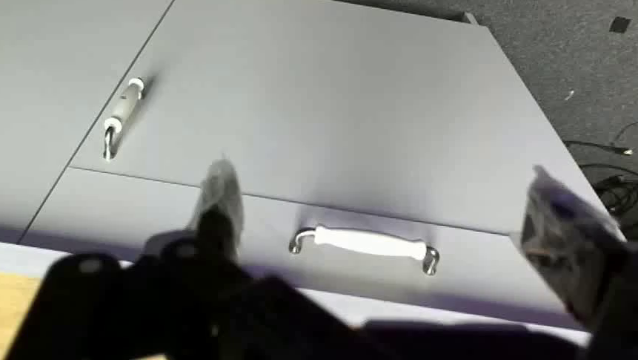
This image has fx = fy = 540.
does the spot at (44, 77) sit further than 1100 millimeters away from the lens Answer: No.
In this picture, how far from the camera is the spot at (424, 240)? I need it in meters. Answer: Around 0.530 meters.
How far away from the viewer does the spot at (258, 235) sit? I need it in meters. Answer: Around 0.484 meters.
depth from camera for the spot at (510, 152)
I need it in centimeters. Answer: Around 69.1 centimeters.
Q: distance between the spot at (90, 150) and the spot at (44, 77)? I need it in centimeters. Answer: Around 15.1 centimeters.
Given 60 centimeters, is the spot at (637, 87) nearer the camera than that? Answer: No.
